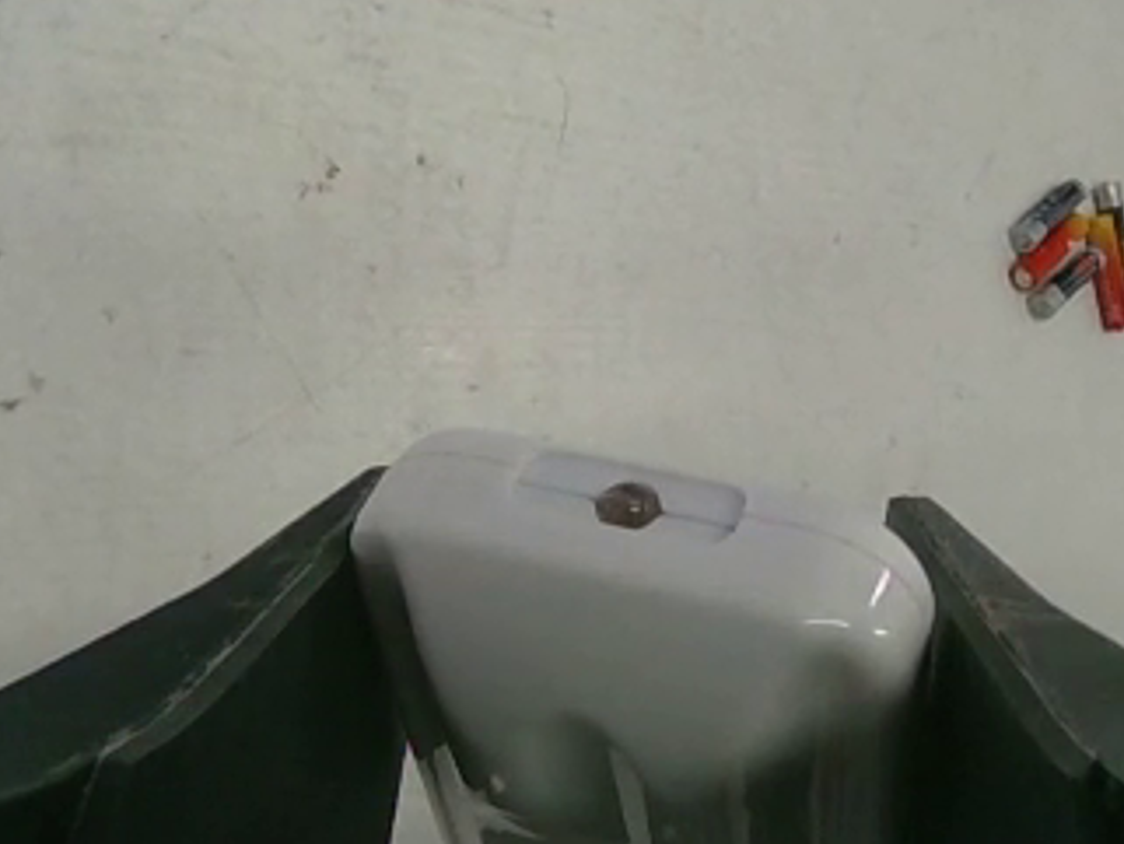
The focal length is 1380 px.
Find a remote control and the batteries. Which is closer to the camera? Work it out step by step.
Remote control: pixel (646, 695), depth ≈ 11.2 cm
Batteries: pixel (1076, 250), depth ≈ 49.4 cm
Compare the depths: 11.2 < 49.4
Closer: remote control
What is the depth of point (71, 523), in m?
0.260
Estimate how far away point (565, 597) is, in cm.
11.0
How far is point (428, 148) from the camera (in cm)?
32.3
